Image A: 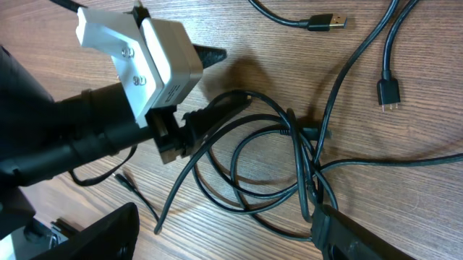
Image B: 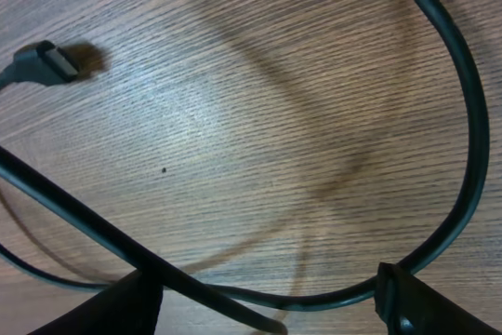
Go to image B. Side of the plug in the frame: left.
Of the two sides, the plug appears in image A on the right.
